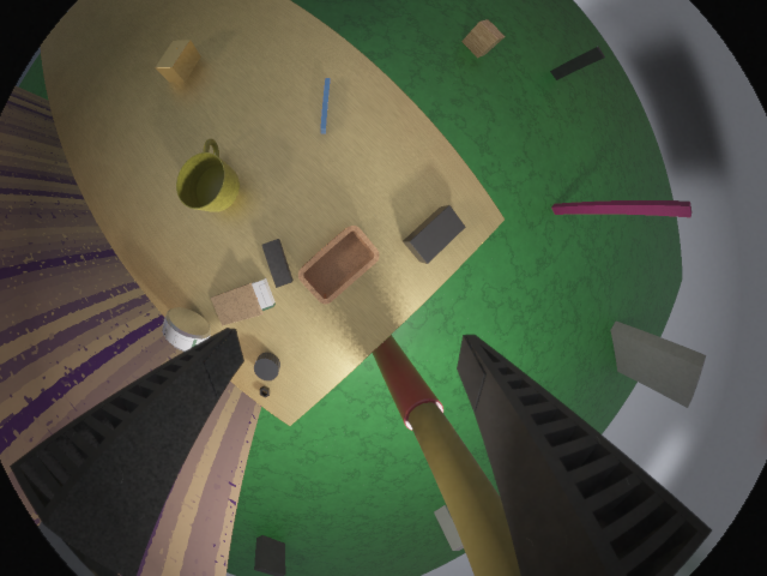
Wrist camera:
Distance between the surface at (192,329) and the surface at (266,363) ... 14 centimetres
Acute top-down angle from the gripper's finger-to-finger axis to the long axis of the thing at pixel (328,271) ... 41 degrees
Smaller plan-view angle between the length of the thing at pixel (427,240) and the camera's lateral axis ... 42 degrees
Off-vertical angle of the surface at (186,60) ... 0 degrees
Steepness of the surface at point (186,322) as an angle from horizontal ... 90 degrees
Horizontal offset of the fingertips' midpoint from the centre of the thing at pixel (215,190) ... 23 centimetres
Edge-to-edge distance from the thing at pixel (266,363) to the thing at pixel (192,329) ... 9 centimetres
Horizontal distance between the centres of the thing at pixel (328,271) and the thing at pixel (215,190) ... 25 centimetres
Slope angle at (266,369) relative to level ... 0 degrees
